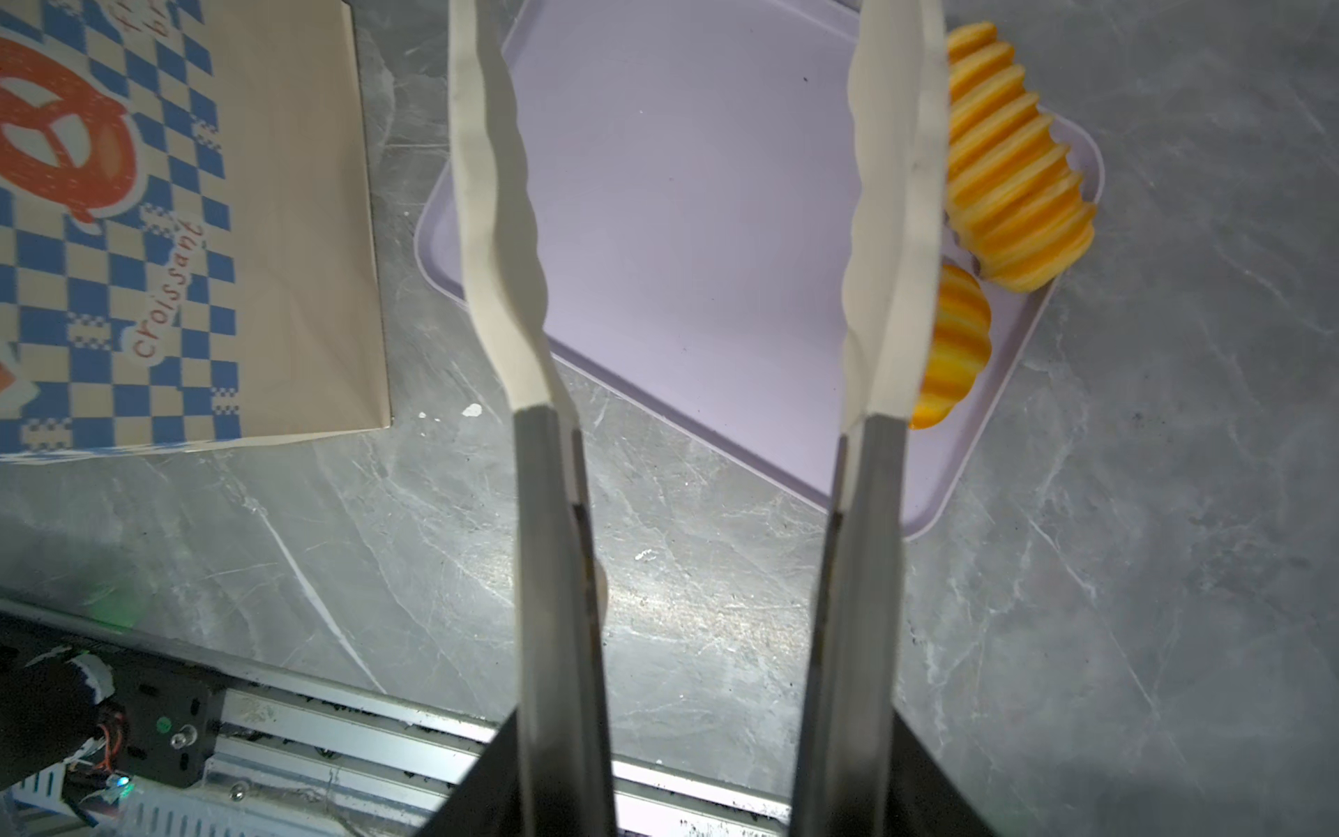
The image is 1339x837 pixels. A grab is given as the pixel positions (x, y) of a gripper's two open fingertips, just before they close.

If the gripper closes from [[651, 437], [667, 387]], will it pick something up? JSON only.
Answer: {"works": true}

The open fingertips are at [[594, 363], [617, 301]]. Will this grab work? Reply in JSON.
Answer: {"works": false, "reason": "misses"}

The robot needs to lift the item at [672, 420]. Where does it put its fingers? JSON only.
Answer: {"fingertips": [[679, 455], [695, 398]]}

